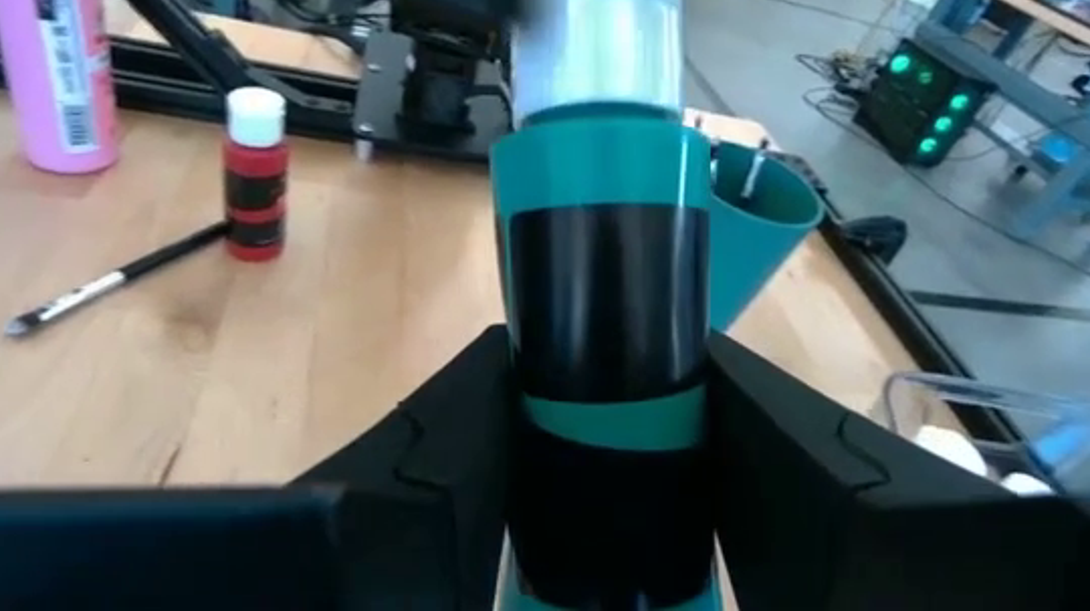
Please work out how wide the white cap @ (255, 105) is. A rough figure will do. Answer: 3 centimetres
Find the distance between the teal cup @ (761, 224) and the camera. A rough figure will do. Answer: 34 centimetres
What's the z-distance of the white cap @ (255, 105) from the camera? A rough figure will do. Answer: 34 centimetres
